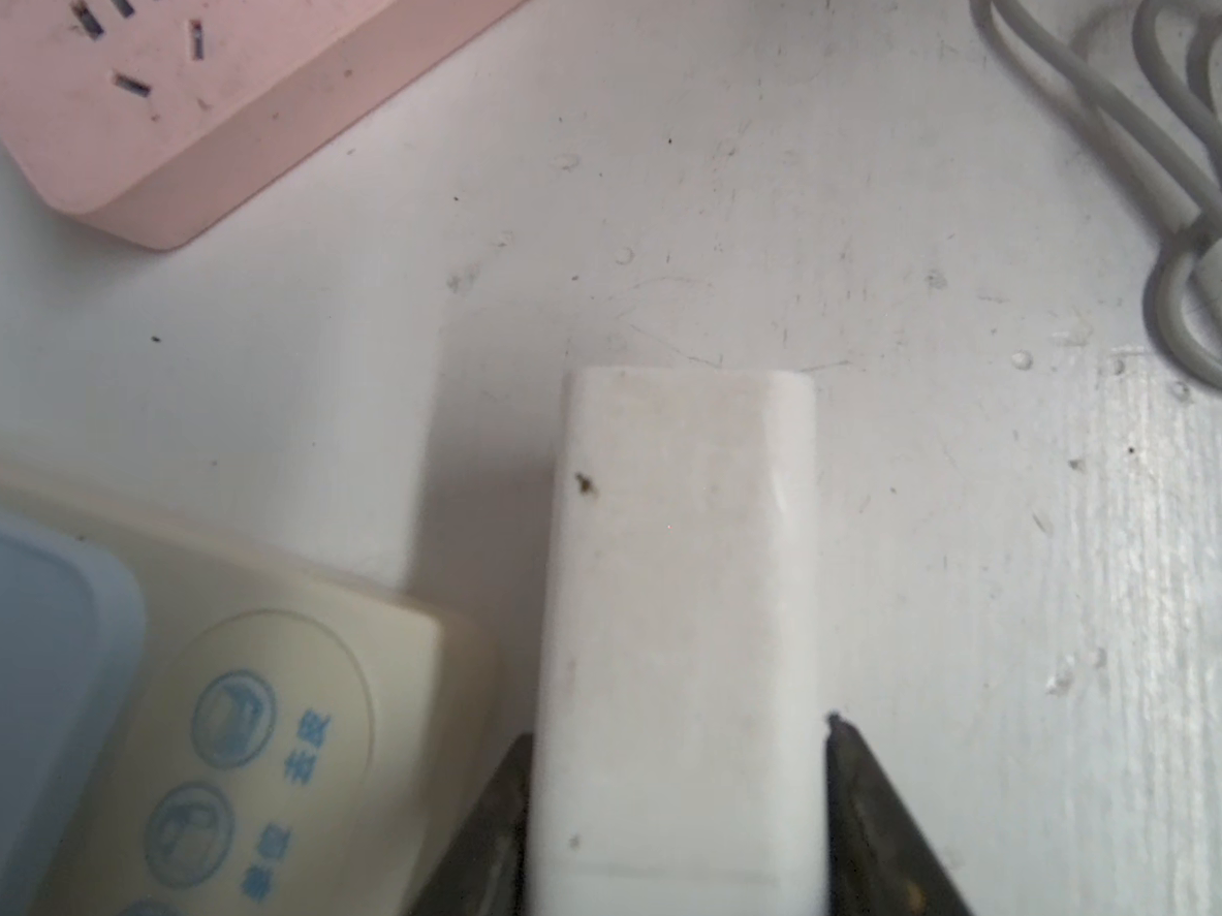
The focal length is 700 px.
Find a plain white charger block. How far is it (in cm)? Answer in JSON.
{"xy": [677, 806], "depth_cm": 6.9}
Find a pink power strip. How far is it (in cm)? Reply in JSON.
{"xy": [201, 39], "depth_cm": 12.8}
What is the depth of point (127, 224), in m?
0.131
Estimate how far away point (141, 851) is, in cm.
10.0
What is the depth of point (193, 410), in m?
0.139
